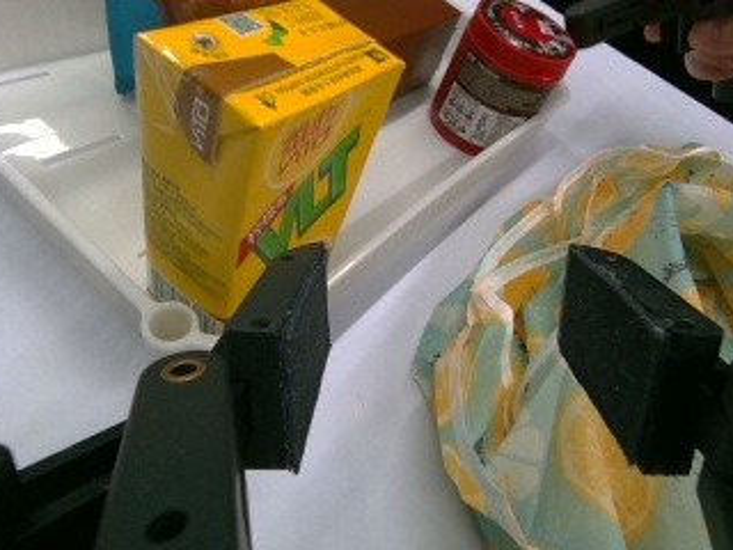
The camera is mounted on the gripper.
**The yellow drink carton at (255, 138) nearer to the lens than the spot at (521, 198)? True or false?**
True.

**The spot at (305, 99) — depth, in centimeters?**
12.6 centimeters.

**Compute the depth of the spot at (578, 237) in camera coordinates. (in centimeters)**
23.7 centimeters.

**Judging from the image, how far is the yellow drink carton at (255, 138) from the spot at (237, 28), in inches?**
1.5 inches.

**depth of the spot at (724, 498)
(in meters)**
0.063 meters.

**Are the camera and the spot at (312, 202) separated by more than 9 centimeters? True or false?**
True.

